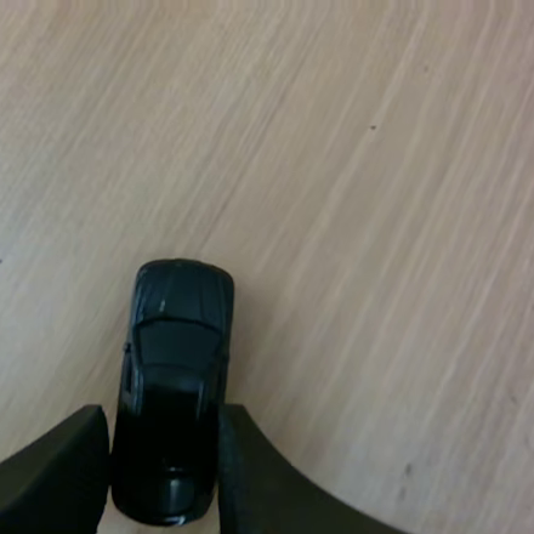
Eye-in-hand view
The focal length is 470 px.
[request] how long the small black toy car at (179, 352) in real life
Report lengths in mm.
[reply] I make the small black toy car at (179, 352) about 64 mm.
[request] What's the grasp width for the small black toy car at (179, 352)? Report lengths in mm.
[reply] I'd put it at 25 mm.
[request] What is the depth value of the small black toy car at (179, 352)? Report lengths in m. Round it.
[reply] Estimated at 0.11 m.
